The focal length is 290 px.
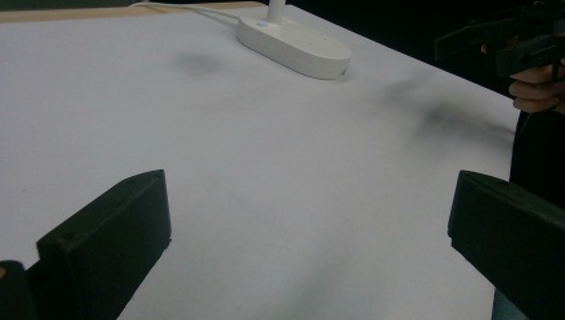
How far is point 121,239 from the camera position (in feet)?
0.22

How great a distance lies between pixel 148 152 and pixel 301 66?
23.6 centimetres

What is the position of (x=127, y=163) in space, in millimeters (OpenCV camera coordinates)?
(-108, 3, 202)

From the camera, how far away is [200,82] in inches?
12.21

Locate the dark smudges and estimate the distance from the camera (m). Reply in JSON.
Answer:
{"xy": [439, 118], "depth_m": 0.373}

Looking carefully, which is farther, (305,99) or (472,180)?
(305,99)

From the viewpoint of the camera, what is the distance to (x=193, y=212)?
183mm

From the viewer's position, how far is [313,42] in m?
0.40

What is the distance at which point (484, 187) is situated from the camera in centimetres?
7.8

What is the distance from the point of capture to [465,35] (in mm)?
334

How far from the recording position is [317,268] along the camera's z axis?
0.17m

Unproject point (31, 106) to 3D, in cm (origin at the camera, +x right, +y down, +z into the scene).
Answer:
(-19.6, -4.2, 22.4)

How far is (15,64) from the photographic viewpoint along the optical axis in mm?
261

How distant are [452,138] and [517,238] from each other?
31.2cm

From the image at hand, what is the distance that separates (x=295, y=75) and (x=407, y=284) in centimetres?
27.8

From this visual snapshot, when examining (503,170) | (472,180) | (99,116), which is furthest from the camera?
(503,170)

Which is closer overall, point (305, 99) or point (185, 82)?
point (185, 82)

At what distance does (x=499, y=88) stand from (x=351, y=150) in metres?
0.45
